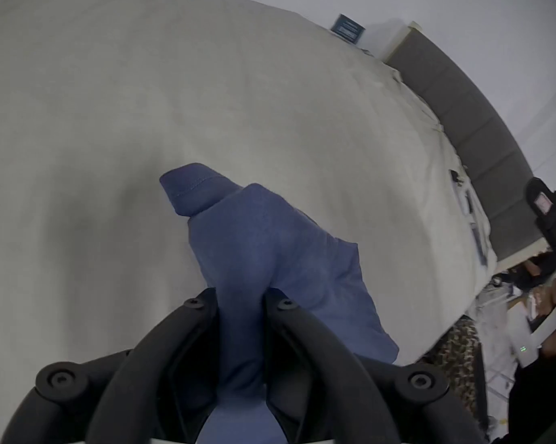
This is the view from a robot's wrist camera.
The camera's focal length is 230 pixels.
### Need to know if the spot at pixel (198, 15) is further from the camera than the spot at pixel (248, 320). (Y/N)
Y

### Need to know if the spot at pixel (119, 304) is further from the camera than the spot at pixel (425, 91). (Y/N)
N

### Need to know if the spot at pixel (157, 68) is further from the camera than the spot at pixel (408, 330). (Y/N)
N

